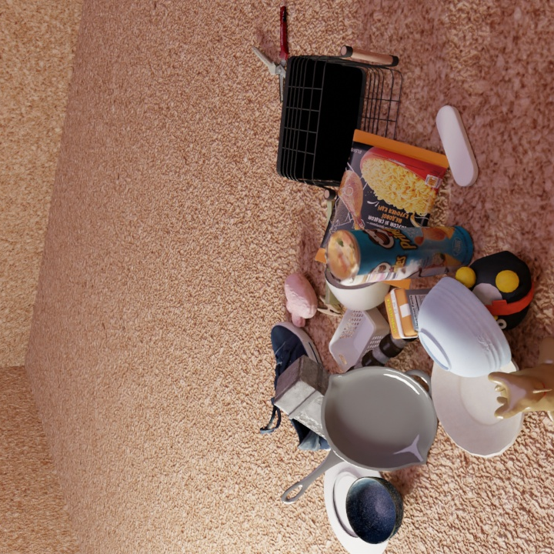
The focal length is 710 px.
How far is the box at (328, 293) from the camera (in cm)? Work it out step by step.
Edge pixels: (328, 197), (332, 307)
True span across the view ≈ 20.3 cm
Span in pixels = √((332 - 328)² + (307 - 197)²) = 110 px
Distance from the camera = focal length × true span / span in pixels = 710 × 20.3 / 110 = 131.0 cm
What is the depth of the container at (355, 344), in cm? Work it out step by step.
Edge pixels: (332, 357), (379, 310)
True span across the view ≈ 12.0 cm
Span in pixels = √((379 - 332)² + (357 - 310)²) = 66 px
Distance from the camera = focal length × true span / span in pixels = 710 × 12.0 / 66 = 129.1 cm
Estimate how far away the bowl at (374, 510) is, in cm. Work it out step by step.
Edge pixels: (374, 477), (374, 544)
True span across the view ≈ 11.7 cm
Span in pixels = 544 - 477 = 67 px
Distance from the camera = focal length × true span / span in pixels = 710 × 11.7 / 67 = 124.0 cm
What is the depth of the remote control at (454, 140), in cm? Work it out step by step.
Edge pixels: (444, 105), (470, 186)
True span across the view ≈ 13.0 cm
Span in pixels = √((470 - 444)² + (186 - 105)²) = 85 px
Distance from the camera = focal length × true span / span in pixels = 710 × 13.0 / 85 = 108.6 cm
